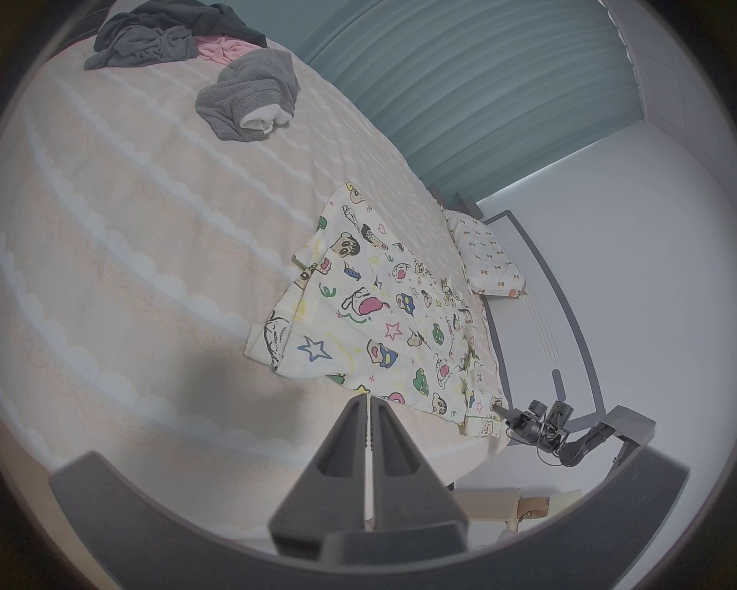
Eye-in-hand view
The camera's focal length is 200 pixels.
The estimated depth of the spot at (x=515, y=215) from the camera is 1220 mm.
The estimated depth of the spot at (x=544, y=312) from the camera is 836 mm.
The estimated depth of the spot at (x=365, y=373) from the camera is 197 mm.
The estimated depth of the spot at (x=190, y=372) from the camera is 97 mm.
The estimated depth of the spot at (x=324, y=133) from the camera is 390 mm.
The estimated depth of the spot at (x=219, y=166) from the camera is 165 mm.
